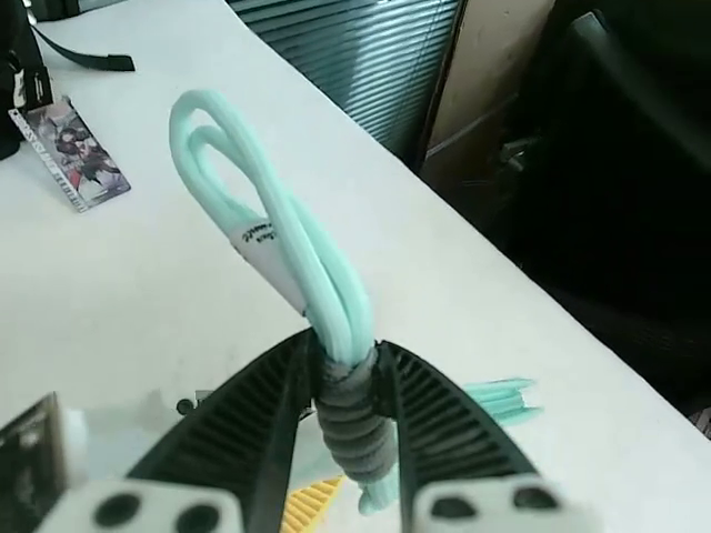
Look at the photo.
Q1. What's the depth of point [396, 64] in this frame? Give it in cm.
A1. The camera sees point [396, 64] at a depth of 117.9 cm.

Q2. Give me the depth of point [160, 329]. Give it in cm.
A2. Point [160, 329] lies at roughly 40.1 cm from the camera.

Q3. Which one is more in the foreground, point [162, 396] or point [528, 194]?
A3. Between point [162, 396] and point [528, 194], the one more in the foreground is point [162, 396].

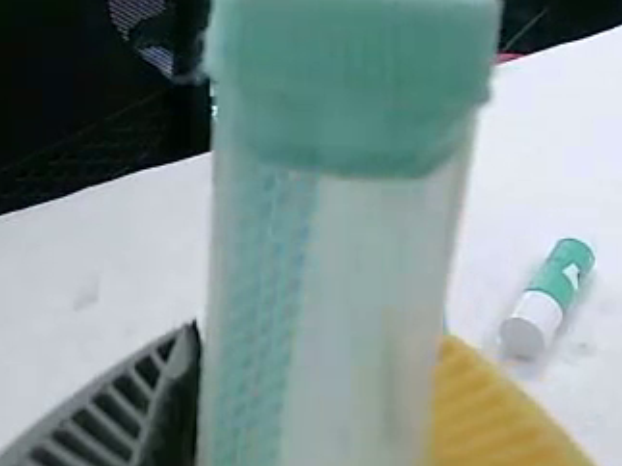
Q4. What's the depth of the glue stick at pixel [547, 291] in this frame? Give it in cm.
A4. The camera sees the glue stick at pixel [547, 291] at a depth of 40.0 cm.

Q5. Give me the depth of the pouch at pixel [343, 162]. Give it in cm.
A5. The pouch at pixel [343, 162] lies at roughly 9.1 cm from the camera.

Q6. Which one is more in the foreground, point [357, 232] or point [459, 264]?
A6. Between point [357, 232] and point [459, 264], the one more in the foreground is point [357, 232].

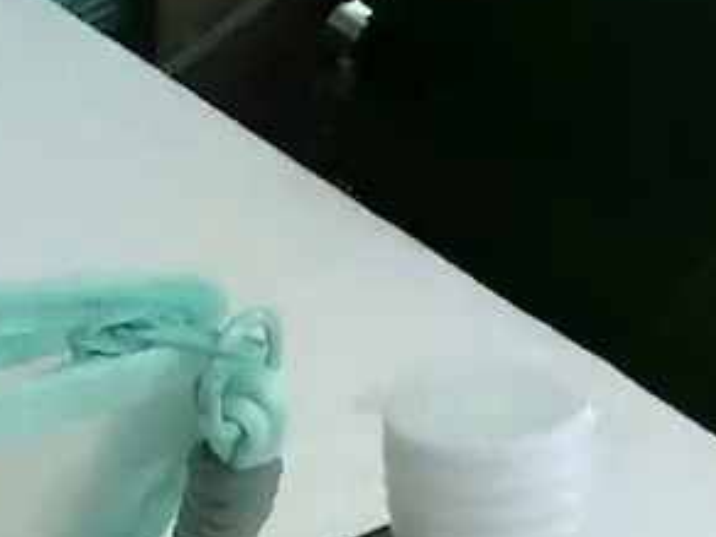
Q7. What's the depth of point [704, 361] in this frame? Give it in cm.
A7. The camera sees point [704, 361] at a depth of 78.8 cm.

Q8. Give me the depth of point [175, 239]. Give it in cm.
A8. Point [175, 239] lies at roughly 52.0 cm from the camera.

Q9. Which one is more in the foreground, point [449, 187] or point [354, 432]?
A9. Between point [449, 187] and point [354, 432], the one more in the foreground is point [354, 432].

